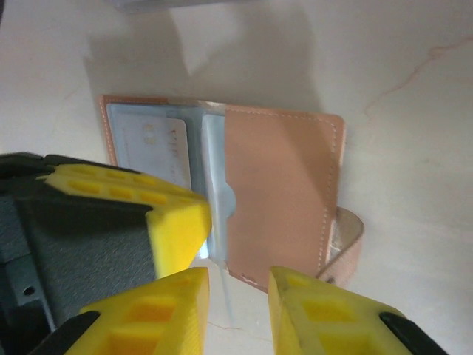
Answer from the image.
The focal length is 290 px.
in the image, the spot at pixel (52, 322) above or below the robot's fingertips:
below
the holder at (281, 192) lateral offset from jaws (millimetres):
right 20
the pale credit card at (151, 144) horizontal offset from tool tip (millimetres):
left 50
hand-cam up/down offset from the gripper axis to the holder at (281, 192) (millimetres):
up 3
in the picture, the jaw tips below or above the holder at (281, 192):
below
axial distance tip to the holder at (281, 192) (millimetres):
53
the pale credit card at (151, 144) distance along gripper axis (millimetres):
88
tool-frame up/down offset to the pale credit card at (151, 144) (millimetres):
up 14
